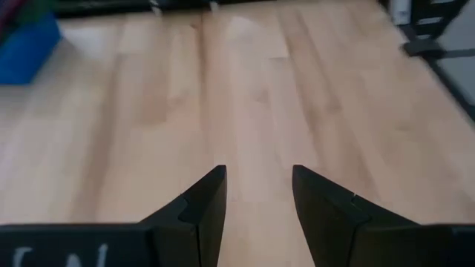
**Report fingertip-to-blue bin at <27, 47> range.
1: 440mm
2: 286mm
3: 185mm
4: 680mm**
1

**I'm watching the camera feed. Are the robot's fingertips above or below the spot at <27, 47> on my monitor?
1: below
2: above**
1

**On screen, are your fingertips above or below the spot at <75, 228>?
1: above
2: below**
1

